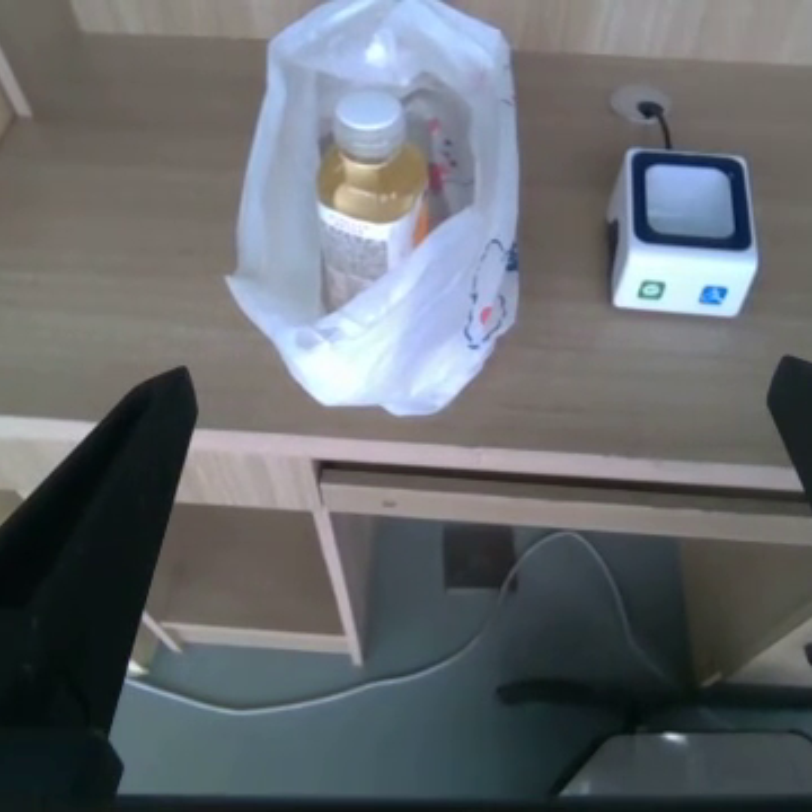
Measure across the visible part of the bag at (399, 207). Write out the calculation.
Real span ~ 17.8 cm
Edge pixels: (240, 207), (515, 207)
Apparent span = 515 - 240 = 275 px
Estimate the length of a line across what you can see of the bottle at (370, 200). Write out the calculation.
Real span ~ 6.2 cm
Edge pixels: (319, 200), (425, 200)
Apparent span = 425 - 319 = 106 px
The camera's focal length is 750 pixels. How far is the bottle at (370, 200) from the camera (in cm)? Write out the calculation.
Distance = focal length * real span / apparent span = 750 * 6.2 / 106 = 43.9 cm
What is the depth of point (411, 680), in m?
1.10
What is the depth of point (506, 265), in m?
0.47
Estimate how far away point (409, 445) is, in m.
0.50
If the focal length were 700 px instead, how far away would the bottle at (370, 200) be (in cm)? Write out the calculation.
Distance = focal length * real span / apparent span = 700 * 6.2 / 106 = 40.9 cm
